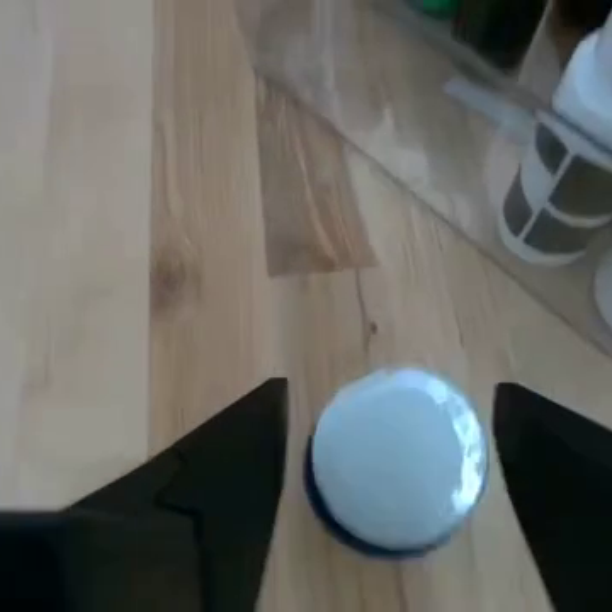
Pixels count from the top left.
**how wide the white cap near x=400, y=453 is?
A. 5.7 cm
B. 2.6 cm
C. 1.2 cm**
B.

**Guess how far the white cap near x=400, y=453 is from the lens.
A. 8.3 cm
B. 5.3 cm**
A.

